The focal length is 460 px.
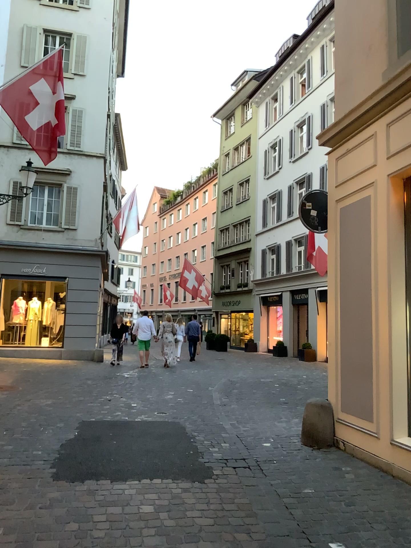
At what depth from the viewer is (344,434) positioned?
473cm

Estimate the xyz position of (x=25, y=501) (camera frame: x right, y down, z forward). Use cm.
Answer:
(-128, 167, 326)

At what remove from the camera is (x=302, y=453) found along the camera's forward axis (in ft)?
14.7

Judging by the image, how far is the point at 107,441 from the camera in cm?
475

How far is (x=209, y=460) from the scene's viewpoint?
4.28 m

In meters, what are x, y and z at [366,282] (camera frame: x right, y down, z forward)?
(1.62, 0.15, 4.58)

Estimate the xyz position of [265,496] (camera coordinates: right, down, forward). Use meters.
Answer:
(0.47, 1.78, 3.54)

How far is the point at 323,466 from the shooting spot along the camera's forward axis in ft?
13.7

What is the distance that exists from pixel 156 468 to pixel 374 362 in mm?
2268

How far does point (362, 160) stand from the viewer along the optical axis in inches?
193

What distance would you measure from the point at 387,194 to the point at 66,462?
154 inches

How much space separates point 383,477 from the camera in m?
3.97

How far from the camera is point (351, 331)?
4.87 meters

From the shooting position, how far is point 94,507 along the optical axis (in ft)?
10.6
